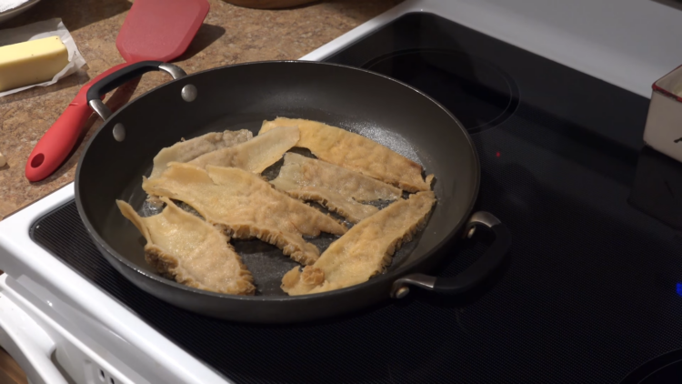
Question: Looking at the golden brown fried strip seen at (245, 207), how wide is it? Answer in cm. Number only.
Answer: 5.0

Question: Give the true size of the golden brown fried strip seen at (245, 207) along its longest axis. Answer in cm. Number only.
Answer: 15.8

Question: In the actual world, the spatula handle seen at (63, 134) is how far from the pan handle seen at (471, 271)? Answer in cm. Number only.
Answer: 36.6

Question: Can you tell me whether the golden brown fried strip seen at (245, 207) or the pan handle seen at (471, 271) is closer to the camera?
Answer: pan handle

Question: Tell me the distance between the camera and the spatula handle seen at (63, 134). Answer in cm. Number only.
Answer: 71.2

